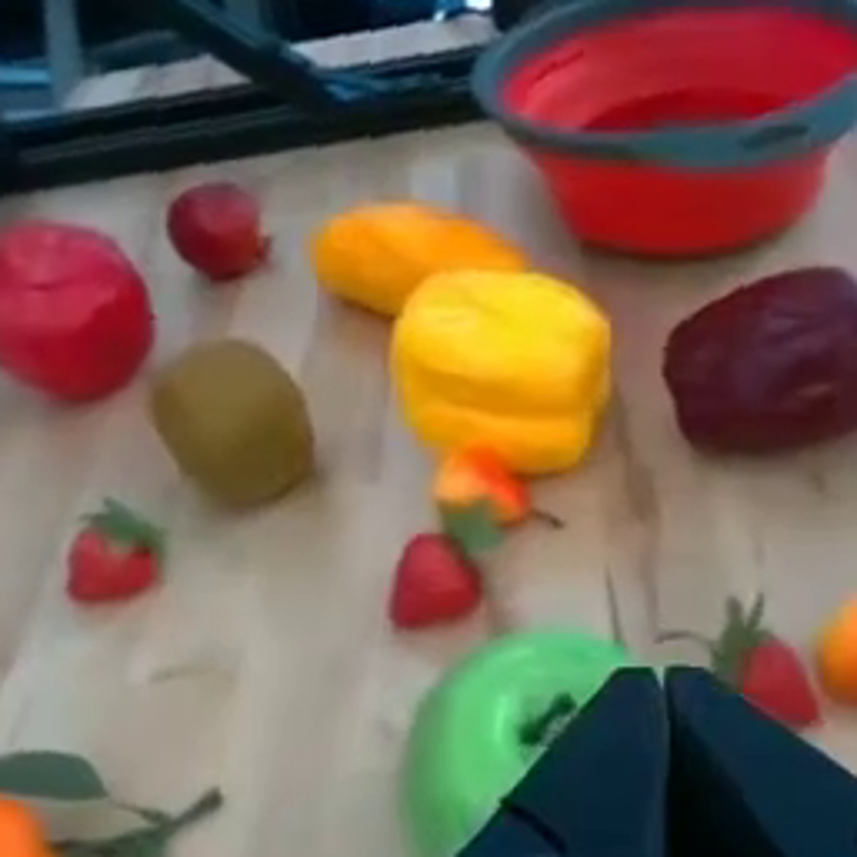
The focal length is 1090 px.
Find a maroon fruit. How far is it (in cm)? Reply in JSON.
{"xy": [778, 381], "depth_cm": 38.7}
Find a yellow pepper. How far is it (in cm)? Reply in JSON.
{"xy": [498, 335], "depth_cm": 40.1}
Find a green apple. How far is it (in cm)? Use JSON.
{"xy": [491, 715], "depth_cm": 27.5}
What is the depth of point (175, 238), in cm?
56.3
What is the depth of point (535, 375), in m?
0.397
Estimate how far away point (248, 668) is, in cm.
38.3
